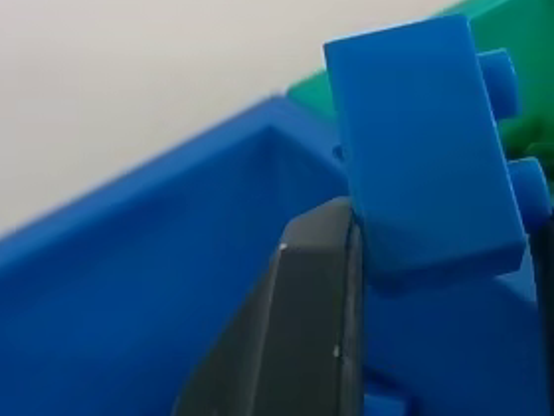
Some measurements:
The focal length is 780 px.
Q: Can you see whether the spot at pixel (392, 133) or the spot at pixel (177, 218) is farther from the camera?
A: spot at pixel (177, 218)
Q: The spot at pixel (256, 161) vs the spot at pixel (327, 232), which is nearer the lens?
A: spot at pixel (327, 232)
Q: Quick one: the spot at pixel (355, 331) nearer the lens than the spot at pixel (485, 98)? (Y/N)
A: Y
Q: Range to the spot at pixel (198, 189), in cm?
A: 18.6
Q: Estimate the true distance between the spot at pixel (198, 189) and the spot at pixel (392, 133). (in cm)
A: 9.5
